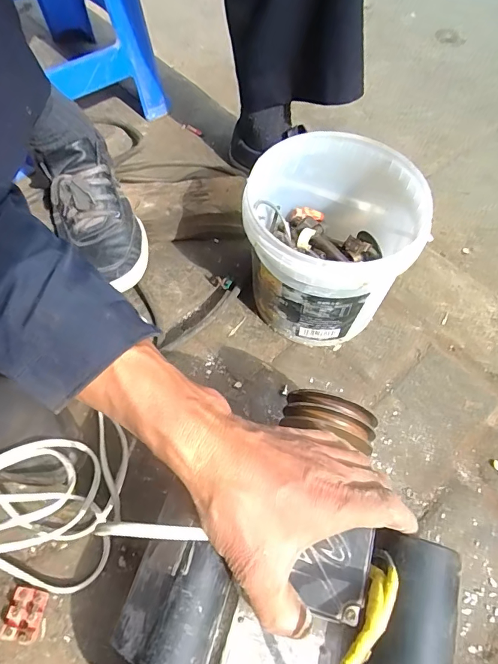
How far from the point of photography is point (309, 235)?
0.567 meters

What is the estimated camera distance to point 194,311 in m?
0.619

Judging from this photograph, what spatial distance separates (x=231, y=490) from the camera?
252 millimetres

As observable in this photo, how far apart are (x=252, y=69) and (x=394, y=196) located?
0.272 metres

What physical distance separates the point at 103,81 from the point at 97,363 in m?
0.682

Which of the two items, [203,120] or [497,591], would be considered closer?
[497,591]

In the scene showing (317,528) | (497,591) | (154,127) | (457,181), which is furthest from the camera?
(457,181)

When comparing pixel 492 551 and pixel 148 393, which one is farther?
pixel 492 551

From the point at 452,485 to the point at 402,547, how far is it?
0.853ft

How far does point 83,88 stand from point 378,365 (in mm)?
679

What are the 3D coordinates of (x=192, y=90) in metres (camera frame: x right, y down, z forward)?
(-0.120, -0.511, 0.900)

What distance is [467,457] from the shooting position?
20.42 inches

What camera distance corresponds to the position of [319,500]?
0.262m

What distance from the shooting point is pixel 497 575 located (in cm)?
46.3

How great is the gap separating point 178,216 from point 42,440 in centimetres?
34.6

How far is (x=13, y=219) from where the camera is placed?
284 millimetres

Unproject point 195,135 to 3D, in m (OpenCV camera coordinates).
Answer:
(-0.104, -0.379, 0.824)

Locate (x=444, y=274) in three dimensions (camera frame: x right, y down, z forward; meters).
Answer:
(0.300, -0.088, 0.648)

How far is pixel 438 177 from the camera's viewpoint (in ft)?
3.266

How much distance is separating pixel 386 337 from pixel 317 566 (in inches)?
14.92

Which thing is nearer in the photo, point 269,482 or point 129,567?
point 269,482

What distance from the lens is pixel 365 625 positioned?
23.1 centimetres

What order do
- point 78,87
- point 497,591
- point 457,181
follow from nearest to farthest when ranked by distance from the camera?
point 497,591 < point 78,87 < point 457,181
